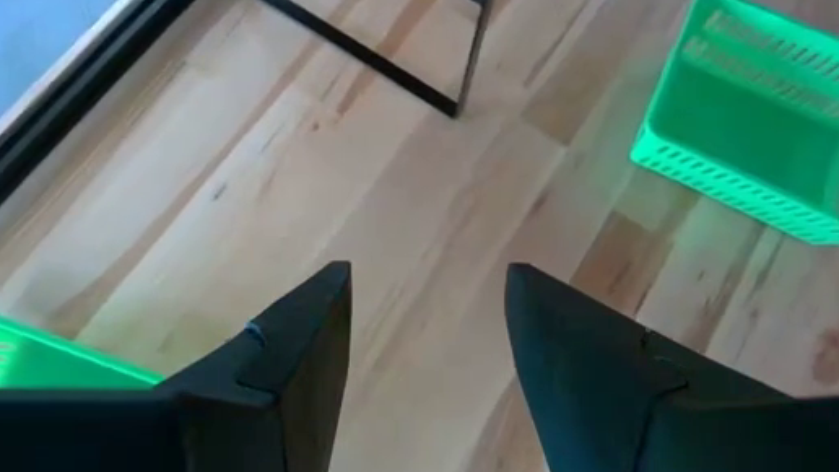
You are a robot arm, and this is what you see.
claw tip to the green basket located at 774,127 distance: 35.5 centimetres
